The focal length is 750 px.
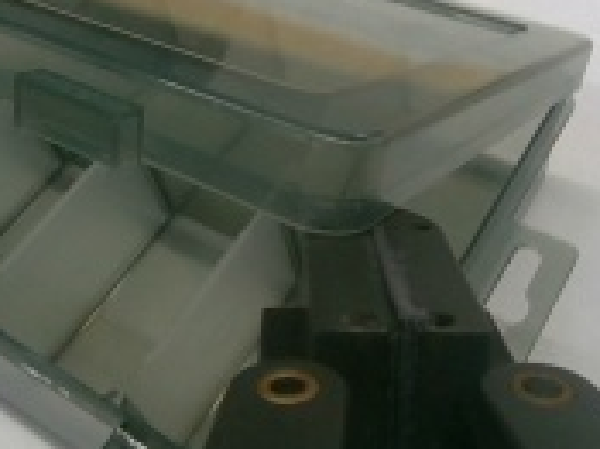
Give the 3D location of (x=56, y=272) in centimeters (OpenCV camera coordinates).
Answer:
(-6.4, 1.3, 19.7)

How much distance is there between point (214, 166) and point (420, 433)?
45 millimetres

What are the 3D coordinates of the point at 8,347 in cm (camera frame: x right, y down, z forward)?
(-6.7, 2.8, 17.0)

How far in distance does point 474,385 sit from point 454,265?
20 millimetres

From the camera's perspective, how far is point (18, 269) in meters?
0.185

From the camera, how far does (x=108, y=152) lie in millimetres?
112

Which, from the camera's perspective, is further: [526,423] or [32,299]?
[32,299]

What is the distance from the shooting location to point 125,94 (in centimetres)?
10.8

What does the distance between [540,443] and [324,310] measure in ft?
0.089

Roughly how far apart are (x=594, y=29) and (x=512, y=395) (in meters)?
0.223

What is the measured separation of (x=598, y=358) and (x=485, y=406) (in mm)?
135

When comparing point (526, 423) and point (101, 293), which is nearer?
point (526, 423)

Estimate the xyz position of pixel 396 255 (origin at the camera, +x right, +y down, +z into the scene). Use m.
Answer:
(0.012, 0.004, 0.094)

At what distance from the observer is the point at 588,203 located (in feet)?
0.716

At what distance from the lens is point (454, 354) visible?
0.254 feet

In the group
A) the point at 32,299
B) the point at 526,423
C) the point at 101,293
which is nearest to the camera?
the point at 526,423

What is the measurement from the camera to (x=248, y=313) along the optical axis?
18.9 centimetres

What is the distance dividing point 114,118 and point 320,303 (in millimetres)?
43

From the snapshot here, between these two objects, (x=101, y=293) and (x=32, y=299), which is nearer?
(x=32, y=299)

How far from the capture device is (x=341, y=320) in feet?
0.262

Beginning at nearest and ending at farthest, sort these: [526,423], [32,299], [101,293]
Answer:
[526,423], [32,299], [101,293]

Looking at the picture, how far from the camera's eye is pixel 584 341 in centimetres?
19.4

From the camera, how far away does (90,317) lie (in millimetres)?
217
